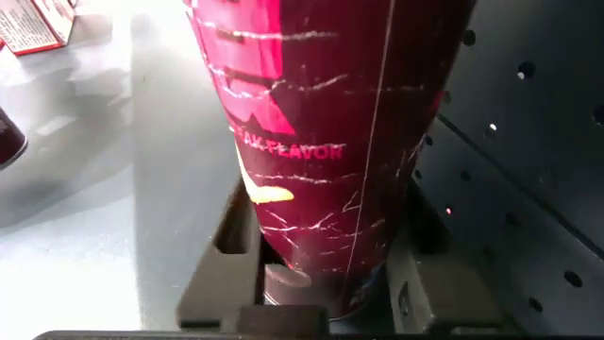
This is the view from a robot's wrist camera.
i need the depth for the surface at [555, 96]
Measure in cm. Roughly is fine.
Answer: 9 centimetres
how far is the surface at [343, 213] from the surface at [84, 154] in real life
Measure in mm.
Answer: 223 millimetres
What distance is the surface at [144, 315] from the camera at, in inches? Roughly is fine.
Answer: 6 inches
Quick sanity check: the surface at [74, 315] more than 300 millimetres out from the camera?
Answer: No
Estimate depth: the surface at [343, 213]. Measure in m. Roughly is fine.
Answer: 0.07 metres
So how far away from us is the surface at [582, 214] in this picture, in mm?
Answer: 90 millimetres
